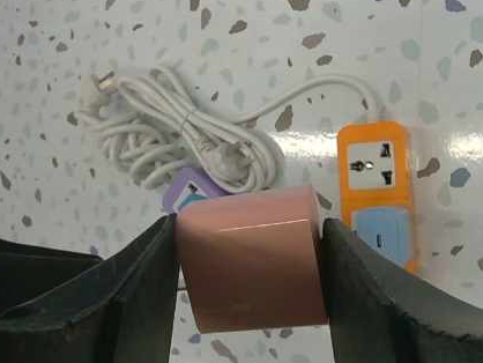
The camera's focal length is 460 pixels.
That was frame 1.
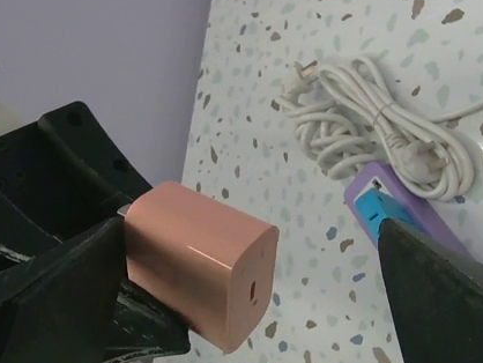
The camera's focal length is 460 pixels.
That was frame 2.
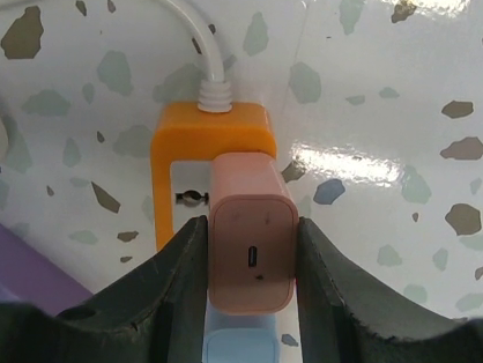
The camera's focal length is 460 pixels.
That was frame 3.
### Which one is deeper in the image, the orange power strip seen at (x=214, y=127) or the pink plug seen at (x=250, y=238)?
The farther one is the orange power strip.

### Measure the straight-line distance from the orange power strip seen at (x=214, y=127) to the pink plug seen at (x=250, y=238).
That's roughly 5.1 cm.

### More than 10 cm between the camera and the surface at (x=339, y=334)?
no

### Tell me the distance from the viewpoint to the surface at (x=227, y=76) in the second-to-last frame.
Maybe 65.6 cm.

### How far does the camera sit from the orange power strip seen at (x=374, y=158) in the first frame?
About 32.5 cm.

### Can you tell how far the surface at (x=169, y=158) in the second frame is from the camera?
Somewhere near 76.8 cm.

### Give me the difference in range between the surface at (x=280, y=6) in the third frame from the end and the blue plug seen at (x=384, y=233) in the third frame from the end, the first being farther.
About 11.5 cm further away.

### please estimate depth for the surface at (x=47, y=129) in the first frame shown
55.4 cm.

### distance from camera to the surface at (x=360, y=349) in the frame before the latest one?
I'd say 42.0 cm.

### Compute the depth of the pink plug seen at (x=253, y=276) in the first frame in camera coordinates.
It's 13.4 cm away.

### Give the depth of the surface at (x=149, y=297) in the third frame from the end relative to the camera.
10.1 cm.

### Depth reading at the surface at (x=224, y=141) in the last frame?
17.2 cm from the camera.

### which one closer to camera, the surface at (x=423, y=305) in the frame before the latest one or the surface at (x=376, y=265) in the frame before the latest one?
The surface at (x=423, y=305) in the frame before the latest one is nearer.

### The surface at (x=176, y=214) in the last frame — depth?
About 18.2 cm.

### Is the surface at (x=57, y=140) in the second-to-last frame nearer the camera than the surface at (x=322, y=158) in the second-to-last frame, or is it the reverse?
That would be the surface at (x=57, y=140) in the second-to-last frame.

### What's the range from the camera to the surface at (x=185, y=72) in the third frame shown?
19.2 cm, roughly.

